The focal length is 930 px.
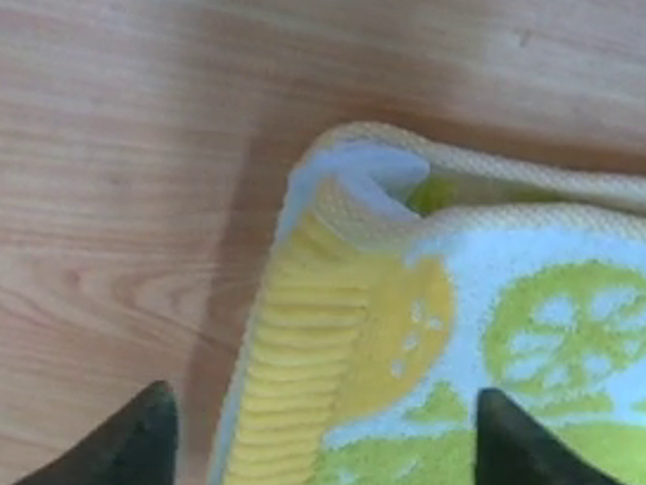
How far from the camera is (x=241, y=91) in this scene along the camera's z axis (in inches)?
6.00

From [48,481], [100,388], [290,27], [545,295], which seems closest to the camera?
[48,481]

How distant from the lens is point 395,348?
172 mm

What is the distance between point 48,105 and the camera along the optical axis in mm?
156

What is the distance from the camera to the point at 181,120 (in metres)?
0.157

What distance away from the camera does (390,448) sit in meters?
0.189

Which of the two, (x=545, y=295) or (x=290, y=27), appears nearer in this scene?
(x=290, y=27)

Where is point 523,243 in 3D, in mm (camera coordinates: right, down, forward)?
(35, 0, 161)

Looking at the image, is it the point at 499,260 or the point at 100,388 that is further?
the point at 100,388

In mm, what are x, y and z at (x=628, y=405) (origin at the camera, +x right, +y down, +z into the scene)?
(64, 34, 192)

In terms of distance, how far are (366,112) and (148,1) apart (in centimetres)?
3.9

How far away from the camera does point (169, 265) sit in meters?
0.179

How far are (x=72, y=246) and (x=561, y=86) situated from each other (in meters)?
0.094

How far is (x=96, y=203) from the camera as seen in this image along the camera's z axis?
0.556ft

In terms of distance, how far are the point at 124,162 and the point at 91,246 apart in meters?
0.022

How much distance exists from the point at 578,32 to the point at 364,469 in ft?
0.322

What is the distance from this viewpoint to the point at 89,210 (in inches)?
6.73

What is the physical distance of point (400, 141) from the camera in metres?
0.156

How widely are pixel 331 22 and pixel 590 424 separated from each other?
4.15 inches

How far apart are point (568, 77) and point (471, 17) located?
0.063 feet

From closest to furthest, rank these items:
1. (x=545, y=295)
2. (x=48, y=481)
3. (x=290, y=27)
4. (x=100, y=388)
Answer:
(x=48, y=481)
(x=290, y=27)
(x=545, y=295)
(x=100, y=388)

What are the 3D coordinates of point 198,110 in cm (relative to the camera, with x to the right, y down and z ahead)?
(-2.1, -2.2, 15.5)

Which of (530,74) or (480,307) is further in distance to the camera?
(480,307)
